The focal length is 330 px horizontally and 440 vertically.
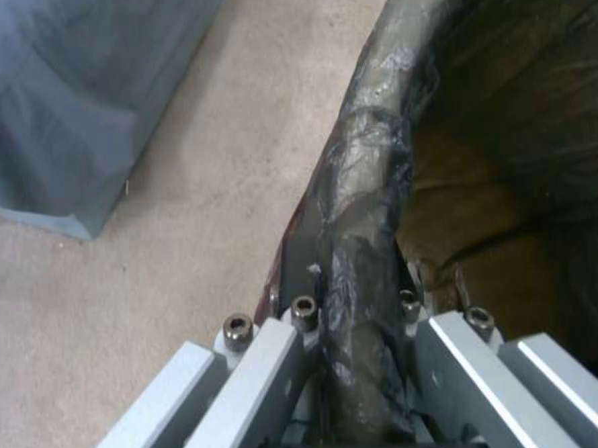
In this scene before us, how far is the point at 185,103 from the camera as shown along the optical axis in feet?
2.380

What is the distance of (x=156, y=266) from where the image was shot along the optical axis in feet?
1.822

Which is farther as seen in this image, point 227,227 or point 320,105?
point 320,105

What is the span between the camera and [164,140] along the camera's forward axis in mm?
678

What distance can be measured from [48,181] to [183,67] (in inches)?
15.17

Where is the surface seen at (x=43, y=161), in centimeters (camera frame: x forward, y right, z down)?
(40.4, -32.1, -5.9)

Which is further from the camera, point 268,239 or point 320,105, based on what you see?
point 320,105

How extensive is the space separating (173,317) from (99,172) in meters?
0.195

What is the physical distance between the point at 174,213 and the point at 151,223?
0.138ft

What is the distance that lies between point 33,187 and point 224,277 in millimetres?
274

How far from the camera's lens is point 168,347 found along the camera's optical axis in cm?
49.5

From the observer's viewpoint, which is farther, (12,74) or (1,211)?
(1,211)

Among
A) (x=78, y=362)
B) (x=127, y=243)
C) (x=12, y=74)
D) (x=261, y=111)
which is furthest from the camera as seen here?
(x=261, y=111)

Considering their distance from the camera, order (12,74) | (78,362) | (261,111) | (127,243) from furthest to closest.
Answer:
(261,111), (127,243), (78,362), (12,74)

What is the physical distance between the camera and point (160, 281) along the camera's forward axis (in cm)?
54.4

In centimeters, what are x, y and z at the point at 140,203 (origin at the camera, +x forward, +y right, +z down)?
(61.1, -29.8, -2.8)

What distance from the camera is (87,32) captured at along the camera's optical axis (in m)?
0.421

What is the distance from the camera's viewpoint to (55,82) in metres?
0.383

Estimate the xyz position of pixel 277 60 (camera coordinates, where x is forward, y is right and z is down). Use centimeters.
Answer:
(77.8, -5.0, -28.7)

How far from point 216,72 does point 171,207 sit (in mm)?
294

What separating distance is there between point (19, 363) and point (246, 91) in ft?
1.804

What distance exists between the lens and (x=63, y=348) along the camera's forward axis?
49.8cm

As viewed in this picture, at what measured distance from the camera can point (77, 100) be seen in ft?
1.338
